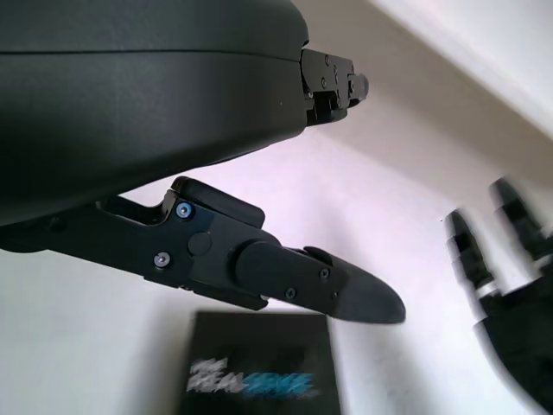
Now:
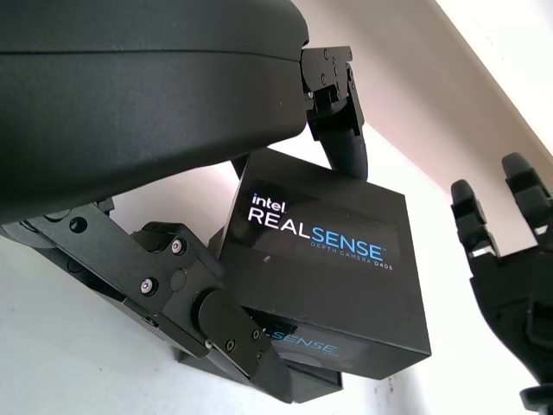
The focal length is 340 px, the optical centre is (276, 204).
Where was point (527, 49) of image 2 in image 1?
[515, 59]
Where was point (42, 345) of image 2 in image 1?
out of view
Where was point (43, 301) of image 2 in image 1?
out of view
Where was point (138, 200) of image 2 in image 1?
[141, 315]
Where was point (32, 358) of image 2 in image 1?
out of view
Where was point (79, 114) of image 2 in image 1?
on the gripper
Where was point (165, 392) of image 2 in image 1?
out of view
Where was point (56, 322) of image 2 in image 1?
out of view
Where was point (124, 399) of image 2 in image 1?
out of view
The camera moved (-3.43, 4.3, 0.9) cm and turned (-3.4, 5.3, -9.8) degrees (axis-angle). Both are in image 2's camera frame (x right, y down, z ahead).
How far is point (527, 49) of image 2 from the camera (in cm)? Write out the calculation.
Match in image 1: (515, 59)
Lens distortion: small
Without the rotation = (515, 59) rotated by (3.4, -5.3, 9.8) degrees = (497, 83)
Disparity in y = 83 − 49 = 34 px
Pixels from centre = 83 − 204 = -121 px
Depth = (focal length × move down − pixels from centre × move ahead) / disparity = (340 × 4.3 − (-121) × 0.9) / 34 = (1462 − (-108.9)) / 34 = 1570.9 / 34 = 46.2 cm
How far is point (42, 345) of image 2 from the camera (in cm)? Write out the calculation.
Match in image 1: out of view, so can't triangulate
Estimated depth ≈ 14.5 cm
